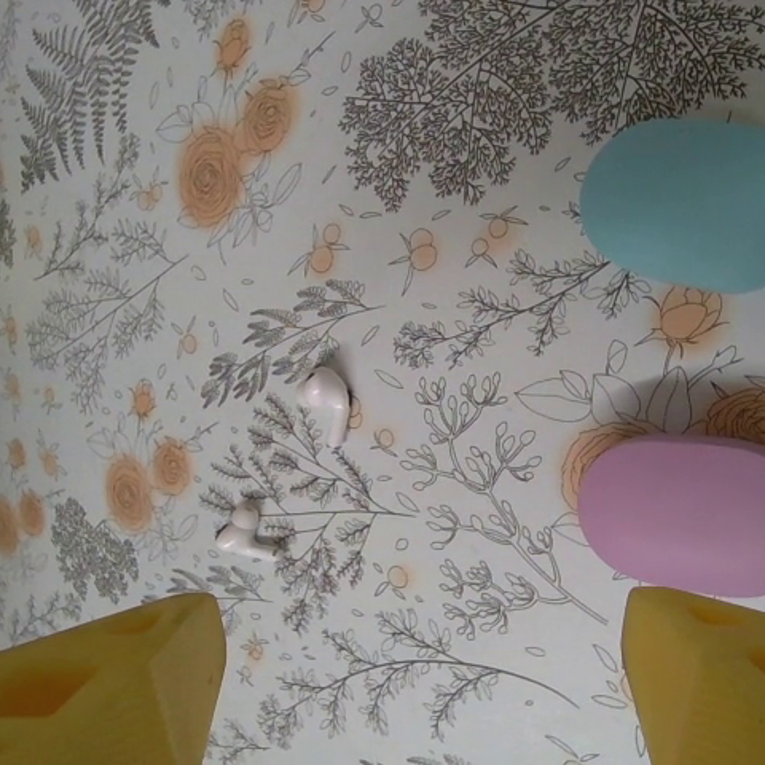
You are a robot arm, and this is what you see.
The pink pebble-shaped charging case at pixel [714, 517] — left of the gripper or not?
No.
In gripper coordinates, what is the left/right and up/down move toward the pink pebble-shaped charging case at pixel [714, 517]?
The gripper should go 7.6 cm to the right and 2.7 cm down.
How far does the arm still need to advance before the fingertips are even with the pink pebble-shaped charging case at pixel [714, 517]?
Estimated 5.9 cm.
